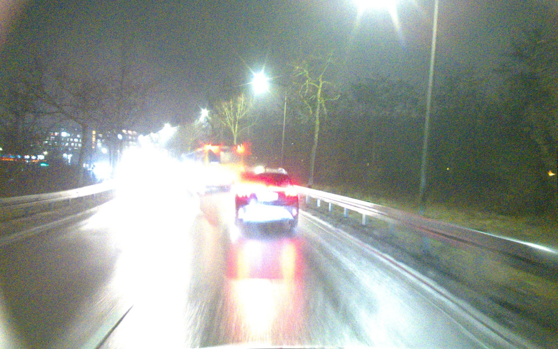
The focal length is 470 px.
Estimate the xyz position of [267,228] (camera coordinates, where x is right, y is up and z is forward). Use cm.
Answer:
(-38, -129, 1126)

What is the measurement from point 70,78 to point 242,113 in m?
28.3

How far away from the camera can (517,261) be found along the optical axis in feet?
17.3

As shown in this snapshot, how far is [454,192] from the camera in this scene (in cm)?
2840

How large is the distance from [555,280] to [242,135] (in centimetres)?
4280

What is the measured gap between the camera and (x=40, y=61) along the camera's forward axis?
18.7m

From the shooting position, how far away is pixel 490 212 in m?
20.1

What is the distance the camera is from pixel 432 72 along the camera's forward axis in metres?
17.6

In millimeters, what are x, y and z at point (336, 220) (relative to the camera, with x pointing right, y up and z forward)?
(1572, -1362, 13848)

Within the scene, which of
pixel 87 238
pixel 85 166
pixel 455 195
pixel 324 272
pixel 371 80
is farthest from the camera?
pixel 371 80

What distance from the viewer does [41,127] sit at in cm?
3223

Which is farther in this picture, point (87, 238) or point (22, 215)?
point (22, 215)

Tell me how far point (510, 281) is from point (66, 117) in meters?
21.0

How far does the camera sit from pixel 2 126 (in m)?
31.1

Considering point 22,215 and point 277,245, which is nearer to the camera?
point 277,245

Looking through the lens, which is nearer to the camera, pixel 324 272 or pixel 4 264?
pixel 324 272

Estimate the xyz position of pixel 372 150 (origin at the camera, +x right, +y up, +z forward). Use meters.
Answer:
(9.15, 2.11, 48.21)

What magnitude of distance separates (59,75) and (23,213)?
22.8 ft

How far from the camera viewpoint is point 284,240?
11.2 m

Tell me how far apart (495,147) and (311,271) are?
984 inches

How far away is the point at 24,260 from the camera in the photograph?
317 inches

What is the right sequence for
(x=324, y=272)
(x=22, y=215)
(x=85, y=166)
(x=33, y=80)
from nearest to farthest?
(x=324, y=272), (x=22, y=215), (x=33, y=80), (x=85, y=166)

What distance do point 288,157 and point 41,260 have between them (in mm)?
5721
